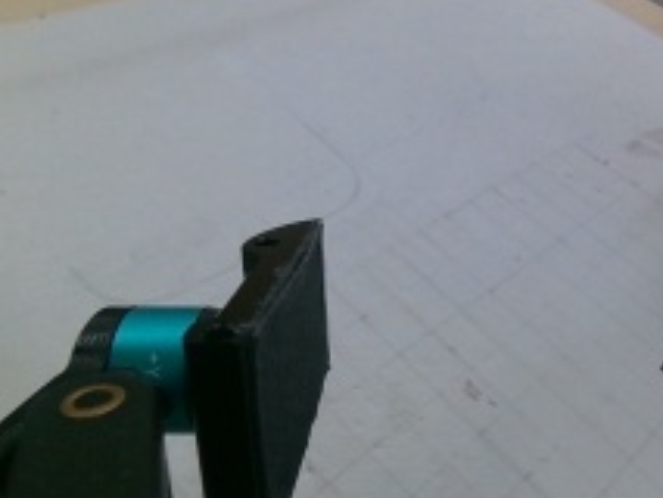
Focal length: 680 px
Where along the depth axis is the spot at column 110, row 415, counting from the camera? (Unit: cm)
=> Approx. 6.7 cm.
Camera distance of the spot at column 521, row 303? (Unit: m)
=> Approx. 0.310 m.
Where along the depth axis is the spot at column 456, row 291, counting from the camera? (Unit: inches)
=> Approx. 12.3 in.
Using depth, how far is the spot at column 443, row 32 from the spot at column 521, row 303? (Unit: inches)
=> Approx. 9.8 in.
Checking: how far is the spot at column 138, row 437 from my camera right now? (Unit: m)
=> Approx. 0.064 m.
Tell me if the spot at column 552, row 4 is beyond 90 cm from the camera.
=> No.
